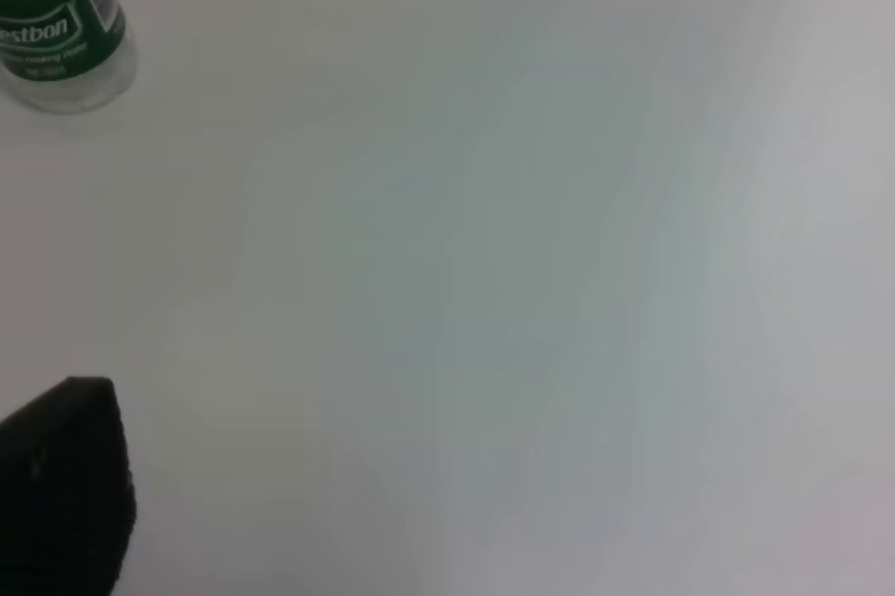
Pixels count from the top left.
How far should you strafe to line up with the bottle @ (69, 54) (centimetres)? Maybe 16.7 centimetres to the left.
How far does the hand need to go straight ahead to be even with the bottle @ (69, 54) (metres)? 0.261 metres more.
